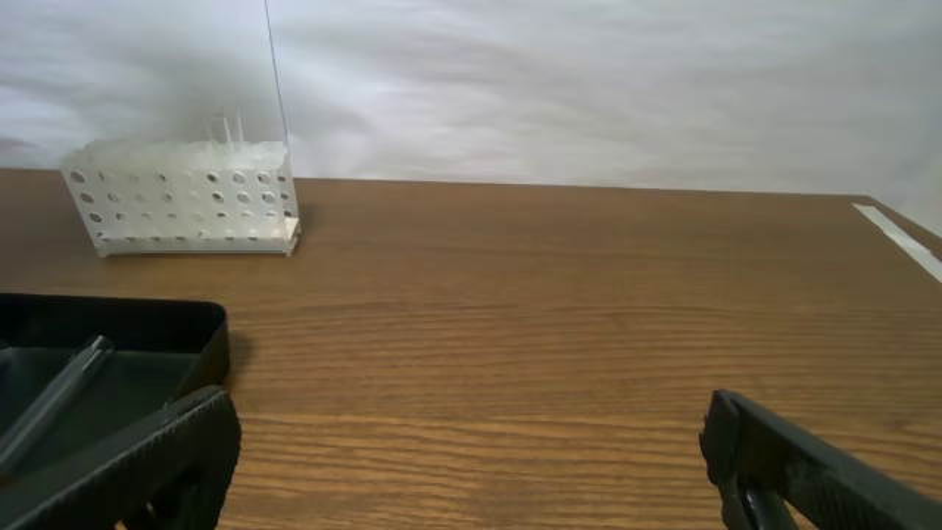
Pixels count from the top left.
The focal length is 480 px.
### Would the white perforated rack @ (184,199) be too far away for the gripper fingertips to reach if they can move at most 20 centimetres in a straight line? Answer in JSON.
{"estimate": true}

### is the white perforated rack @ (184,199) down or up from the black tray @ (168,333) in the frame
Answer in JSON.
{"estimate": "up"}

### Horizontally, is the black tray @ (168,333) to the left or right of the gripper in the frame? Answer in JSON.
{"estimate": "left"}

